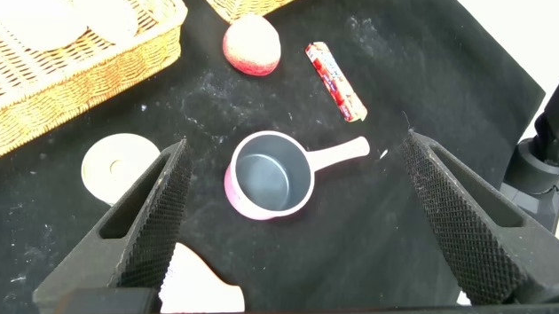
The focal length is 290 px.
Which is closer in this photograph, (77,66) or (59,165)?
(77,66)

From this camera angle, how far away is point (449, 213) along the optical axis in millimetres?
97

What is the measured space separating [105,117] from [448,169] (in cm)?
31.2

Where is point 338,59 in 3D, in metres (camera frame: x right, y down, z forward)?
(0.092, -0.152, 0.450)

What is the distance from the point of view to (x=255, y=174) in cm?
33.4

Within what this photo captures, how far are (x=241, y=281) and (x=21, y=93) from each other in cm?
24.9

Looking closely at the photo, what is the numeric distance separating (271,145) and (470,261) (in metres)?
0.24

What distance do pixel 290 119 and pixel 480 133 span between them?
0.37 metres

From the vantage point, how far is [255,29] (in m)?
0.34

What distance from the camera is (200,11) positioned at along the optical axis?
38.4 centimetres

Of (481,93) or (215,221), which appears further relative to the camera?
(481,93)

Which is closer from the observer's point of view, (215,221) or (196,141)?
(215,221)

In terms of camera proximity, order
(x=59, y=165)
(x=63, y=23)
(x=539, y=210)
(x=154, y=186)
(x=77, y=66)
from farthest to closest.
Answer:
(x=539, y=210) > (x=63, y=23) > (x=59, y=165) > (x=77, y=66) > (x=154, y=186)

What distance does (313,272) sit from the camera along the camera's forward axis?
319mm

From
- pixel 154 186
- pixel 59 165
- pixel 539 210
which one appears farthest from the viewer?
pixel 539 210

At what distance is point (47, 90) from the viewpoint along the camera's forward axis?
0.23 metres

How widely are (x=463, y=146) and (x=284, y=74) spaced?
1.083 ft

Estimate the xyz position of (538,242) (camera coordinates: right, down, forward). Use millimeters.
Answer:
(68, 23, 76)

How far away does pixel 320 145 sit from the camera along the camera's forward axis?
381 millimetres

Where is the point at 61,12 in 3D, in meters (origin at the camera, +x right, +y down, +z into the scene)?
(-0.231, -0.153, 0.295)

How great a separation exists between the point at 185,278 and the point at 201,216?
0.211 feet

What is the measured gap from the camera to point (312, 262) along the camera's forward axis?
1.060 feet

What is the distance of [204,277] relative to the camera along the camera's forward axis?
0.845 feet
